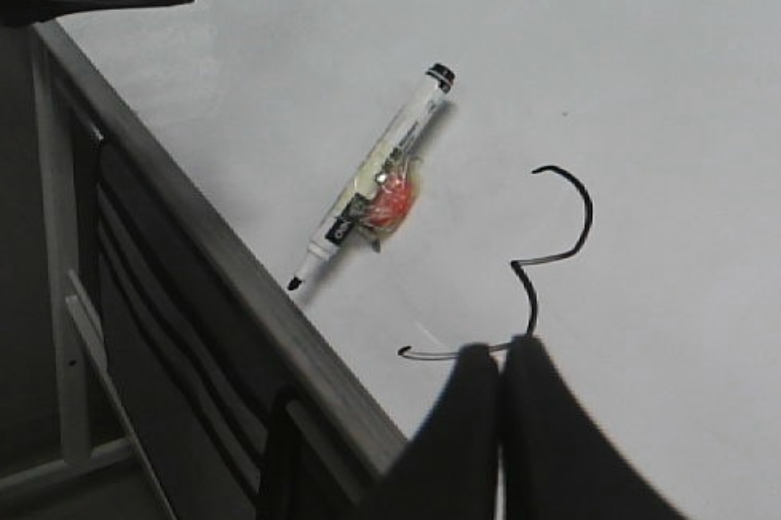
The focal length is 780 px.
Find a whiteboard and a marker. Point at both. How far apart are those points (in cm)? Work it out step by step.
Whiteboard: pixel (741, 23), depth ≈ 36.6 cm
Marker: pixel (422, 106), depth ≈ 40.7 cm
Gap in the image plane ≈ 15.7 cm
Depth gap = 40.7 - 36.6 = 4.1 cm
Straight-line distance = √(gap in the image plane² + depth gap²) = √(15.7² + 4.1²) = 16.2 cm
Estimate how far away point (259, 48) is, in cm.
54.0
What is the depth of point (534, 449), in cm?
8.2
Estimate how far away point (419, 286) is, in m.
0.38
